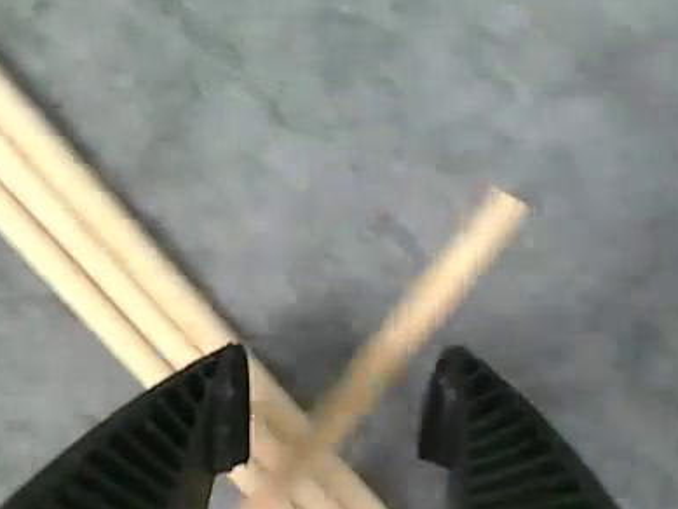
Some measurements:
- How far does the camera sit from pixel (480, 129), in cm? Round it. Number only.
= 14
- Work out how far pixel (272, 201) is from the camera's viewpoint. Report lengths in cm. Round it. Number only.
= 13
- How distant is pixel (377, 401) from pixel (332, 213), in cm? Round it. Number only.
= 4
- How much distance lies between pixel (63, 279) and pixel (356, 101), point to point, in cm? Round it. Number only.
= 6
- From this vantage point, how far off is pixel (356, 101), in cm? Round it. Number only.
= 13
